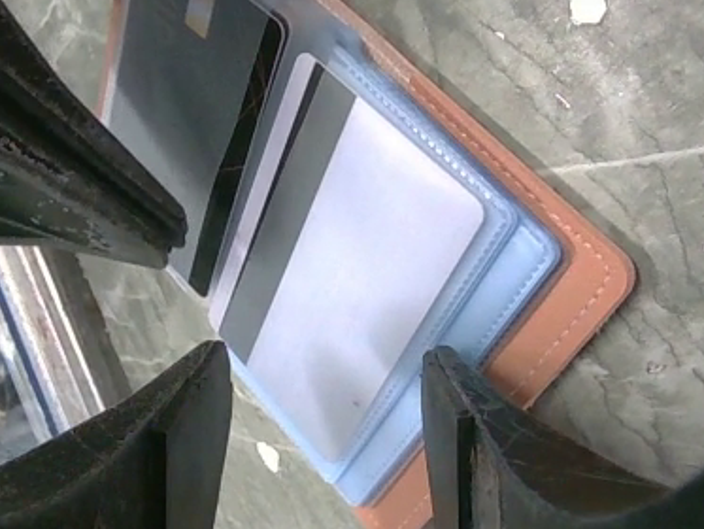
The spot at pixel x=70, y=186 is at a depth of 152mm.
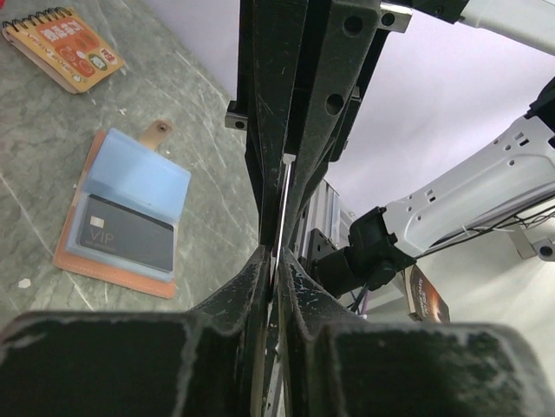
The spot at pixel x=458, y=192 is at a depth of 384mm.
